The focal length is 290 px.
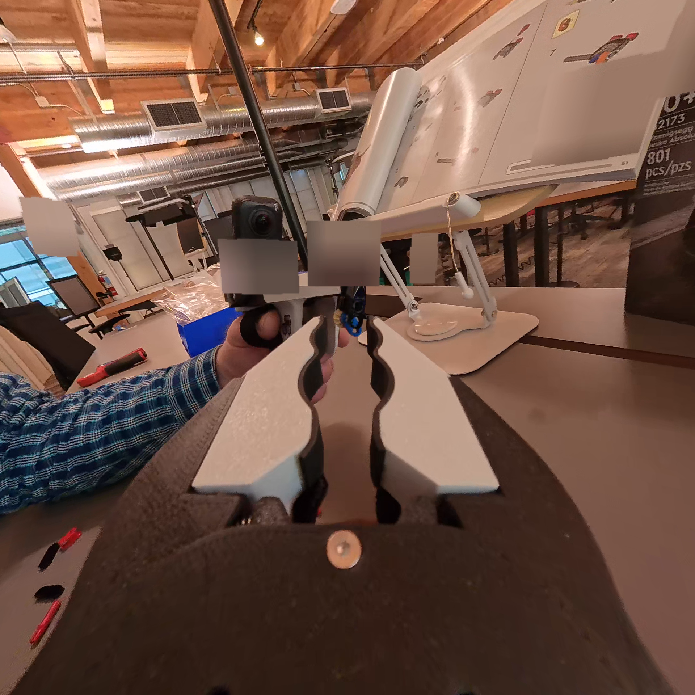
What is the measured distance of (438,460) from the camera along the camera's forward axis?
0.225 ft

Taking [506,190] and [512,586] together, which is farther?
[506,190]

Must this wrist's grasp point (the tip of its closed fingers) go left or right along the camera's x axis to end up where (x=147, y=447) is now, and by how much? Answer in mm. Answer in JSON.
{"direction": "left", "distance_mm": 214}

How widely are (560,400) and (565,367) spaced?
0.053m

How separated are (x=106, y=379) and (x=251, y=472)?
908 millimetres

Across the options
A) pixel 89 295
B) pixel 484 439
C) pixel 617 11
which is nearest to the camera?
pixel 484 439

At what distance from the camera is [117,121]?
359.1cm

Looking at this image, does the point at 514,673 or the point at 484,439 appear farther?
the point at 484,439

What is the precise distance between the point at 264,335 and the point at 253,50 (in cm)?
607.8

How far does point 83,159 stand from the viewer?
15.616 ft

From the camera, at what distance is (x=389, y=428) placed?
76 millimetres

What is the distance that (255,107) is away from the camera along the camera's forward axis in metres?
1.034

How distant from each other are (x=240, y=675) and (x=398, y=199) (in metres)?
0.388

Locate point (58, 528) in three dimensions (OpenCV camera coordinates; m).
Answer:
(-0.294, 0.184, 0.296)

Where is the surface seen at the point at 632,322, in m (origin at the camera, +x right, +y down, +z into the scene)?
(0.312, -0.027, 0.319)

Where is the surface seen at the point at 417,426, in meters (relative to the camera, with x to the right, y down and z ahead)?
(0.018, 0.021, 0.077)

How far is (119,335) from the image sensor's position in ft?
4.470

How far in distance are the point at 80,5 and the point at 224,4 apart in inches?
116.30

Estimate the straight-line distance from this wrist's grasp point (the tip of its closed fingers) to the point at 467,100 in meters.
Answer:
0.316

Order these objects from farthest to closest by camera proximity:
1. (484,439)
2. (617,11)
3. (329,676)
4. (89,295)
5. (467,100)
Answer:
(89,295) → (467,100) → (617,11) → (484,439) → (329,676)

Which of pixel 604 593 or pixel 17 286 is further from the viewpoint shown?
pixel 17 286

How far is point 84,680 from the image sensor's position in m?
0.037

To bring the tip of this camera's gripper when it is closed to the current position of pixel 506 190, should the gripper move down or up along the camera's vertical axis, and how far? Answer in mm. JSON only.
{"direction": "up", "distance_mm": 117}

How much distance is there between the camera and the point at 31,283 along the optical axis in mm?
4819

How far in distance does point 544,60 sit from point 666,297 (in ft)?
0.835

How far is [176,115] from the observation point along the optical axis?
3.874 metres

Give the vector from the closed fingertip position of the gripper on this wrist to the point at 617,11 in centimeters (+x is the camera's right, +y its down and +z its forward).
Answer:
(20.2, -23.7, 6.6)
